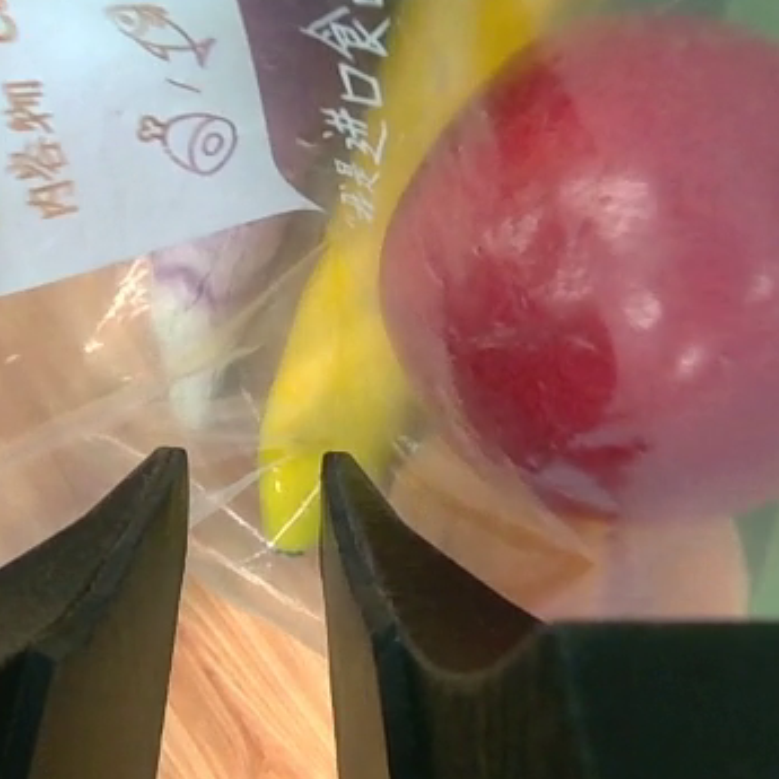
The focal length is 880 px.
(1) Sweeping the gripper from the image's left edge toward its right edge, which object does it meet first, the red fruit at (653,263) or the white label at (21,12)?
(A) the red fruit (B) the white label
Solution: B
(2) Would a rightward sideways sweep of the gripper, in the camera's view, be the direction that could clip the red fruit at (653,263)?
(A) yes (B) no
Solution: A
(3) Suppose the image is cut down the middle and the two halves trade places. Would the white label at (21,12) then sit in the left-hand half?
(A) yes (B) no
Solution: B
